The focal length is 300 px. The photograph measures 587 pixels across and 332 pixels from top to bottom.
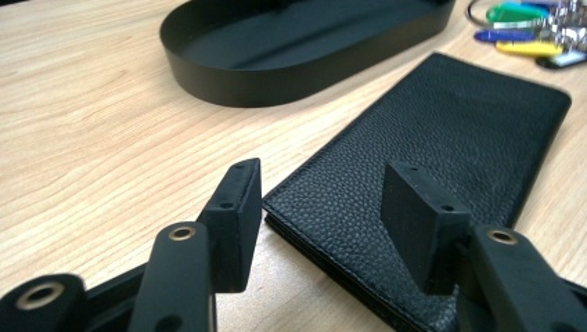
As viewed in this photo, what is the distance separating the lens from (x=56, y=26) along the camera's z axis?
0.313 meters

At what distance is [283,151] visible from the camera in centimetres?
18.6

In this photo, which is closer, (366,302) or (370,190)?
(366,302)

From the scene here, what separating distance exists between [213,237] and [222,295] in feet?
0.232

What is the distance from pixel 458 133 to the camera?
0.172m

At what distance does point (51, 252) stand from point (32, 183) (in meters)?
0.055

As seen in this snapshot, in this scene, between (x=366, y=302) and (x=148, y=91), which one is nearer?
(x=366, y=302)

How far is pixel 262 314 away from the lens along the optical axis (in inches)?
4.91

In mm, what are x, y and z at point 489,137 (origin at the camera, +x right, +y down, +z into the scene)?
(111, -16, 170)

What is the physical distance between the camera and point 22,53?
27.7cm

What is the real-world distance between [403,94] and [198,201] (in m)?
0.144

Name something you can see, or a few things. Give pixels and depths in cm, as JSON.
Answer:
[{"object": "black wallet", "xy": [443, 159], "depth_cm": 16.0}]

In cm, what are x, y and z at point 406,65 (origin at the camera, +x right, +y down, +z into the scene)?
(9.2, -8.3, 24.5)

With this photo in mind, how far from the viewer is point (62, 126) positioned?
0.680ft

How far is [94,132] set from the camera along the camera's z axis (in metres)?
0.202

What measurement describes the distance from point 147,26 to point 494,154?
0.327m

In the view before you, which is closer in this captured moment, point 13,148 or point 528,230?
point 528,230

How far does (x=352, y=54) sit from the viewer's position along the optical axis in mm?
219
